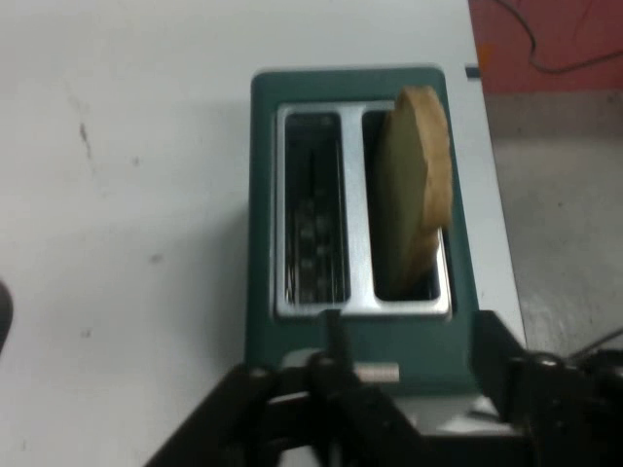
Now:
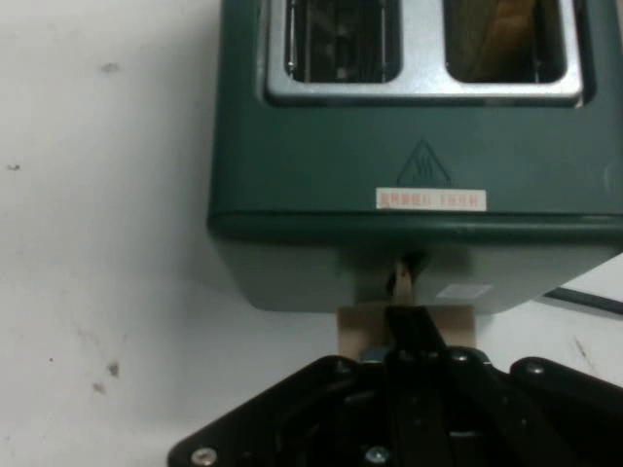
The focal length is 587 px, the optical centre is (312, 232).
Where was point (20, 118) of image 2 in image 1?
[91, 296]
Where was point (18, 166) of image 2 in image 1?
[89, 332]
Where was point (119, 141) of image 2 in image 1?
[163, 311]
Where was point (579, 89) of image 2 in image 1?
[448, 306]
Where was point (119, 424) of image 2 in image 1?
out of view
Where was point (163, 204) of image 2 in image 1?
[194, 358]
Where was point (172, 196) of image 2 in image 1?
[201, 351]
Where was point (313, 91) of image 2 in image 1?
[301, 312]
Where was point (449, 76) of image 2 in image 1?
[376, 299]
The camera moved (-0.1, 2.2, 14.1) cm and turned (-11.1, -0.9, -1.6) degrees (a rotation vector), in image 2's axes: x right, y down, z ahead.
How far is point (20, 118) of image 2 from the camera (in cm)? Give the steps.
Same point in image 1: (91, 296)
Lens distortion: small
Corrected for the turn = (91, 296) rotated by (11.1, 0.9, 1.6) degrees = (102, 176)
Parallax in x = 102 − 20 = 82 px
Pixels from centre = 102 − 312 = -210 px
Depth = (focal length × move right − pixels from centre × move ahead) / parallax = (587 × (-0.1) − (-210) × 14.1) / 82 = (-58.7 − (-2961)) / 82 = 2902.3 / 82 = 35.4 cm
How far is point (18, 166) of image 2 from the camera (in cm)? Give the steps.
Same point in image 1: (89, 332)
Lens distortion: small
Corrected for the turn = (89, 332) rotated by (11.1, 0.9, 1.6) degrees = (101, 211)
Parallax in x = 101 − 18 = 83 px
Pixels from centre = 101 − 312 = -211 px
Depth = (focal length × move right − pixels from centre × move ahead) / parallax = (587 × (-0.1) − (-211) × 14.1) / 83 = (-58.7 − (-2975.1)) / 83 = 2916.4 / 83 = 35.1 cm
